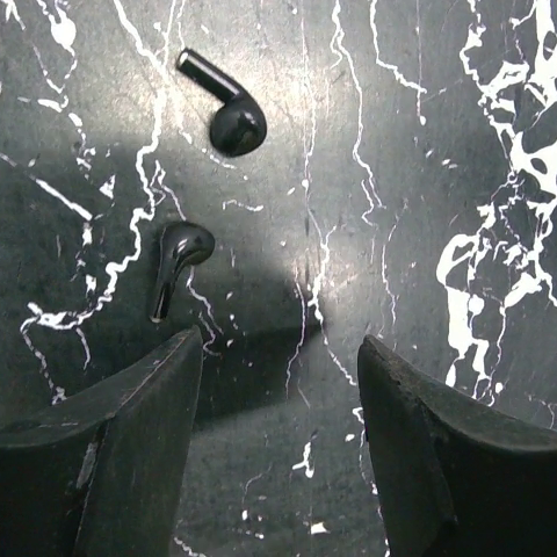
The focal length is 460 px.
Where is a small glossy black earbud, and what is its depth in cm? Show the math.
Position in the image: (238, 128)
Opposite edges: (205, 59), (248, 152)
Span in pixels = √((248 - 205)² + (152 - 59)²) = 102 px
Actual span ≈ 2.8 cm
Distance = focal length × actual span / span in pixels = 460 × 2.8 / 102 = 12.6 cm
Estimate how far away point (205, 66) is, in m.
0.128
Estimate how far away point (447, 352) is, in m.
0.185
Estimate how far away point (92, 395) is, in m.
0.089
